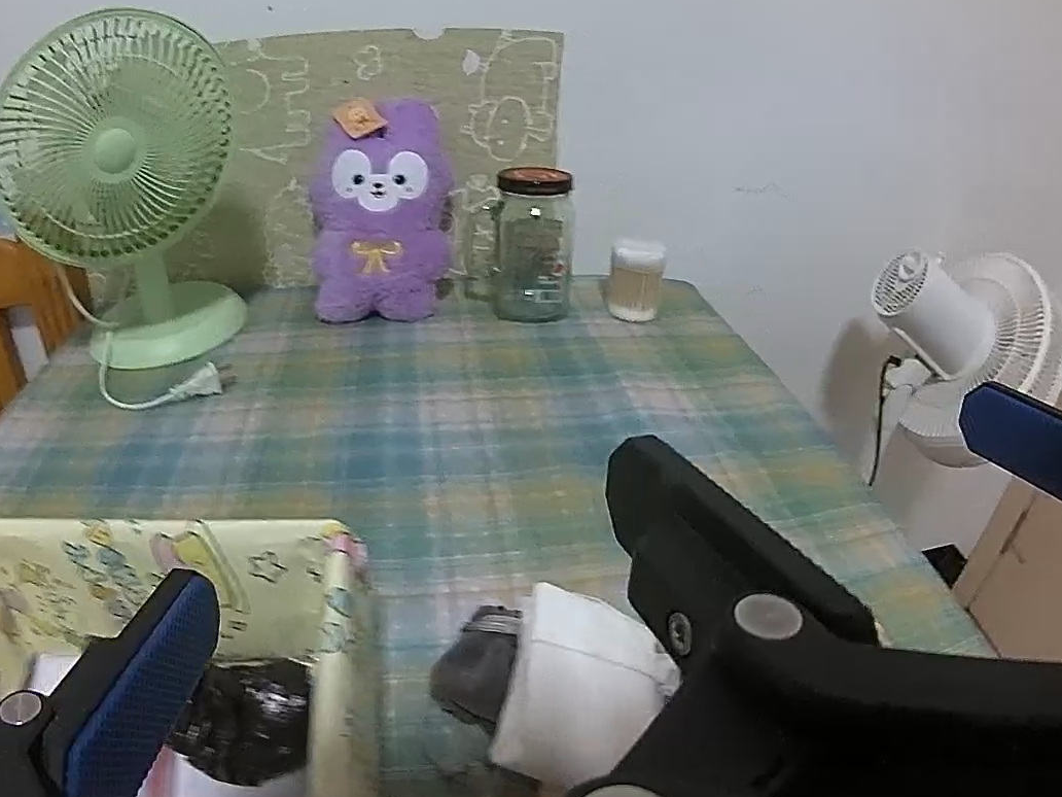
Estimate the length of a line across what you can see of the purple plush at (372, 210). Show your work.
True size ≈ 12.7 cm
Endpoints: (314, 212), (445, 208)
Size in the image = √((445 − 314)² + (212 − 208)²) = 131 px
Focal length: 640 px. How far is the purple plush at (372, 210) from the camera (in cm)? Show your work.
Distance from the camera = focal length × true size / size in the image = 640 × 12.7 / 131 = 62.0 cm
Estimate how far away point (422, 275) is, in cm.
59.8
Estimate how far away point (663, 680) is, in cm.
24.7
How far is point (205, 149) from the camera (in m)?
0.455
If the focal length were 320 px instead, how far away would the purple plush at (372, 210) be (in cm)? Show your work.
Distance from the camera = focal length × true size / size in the image = 320 × 12.7 / 131 = 31.0 cm
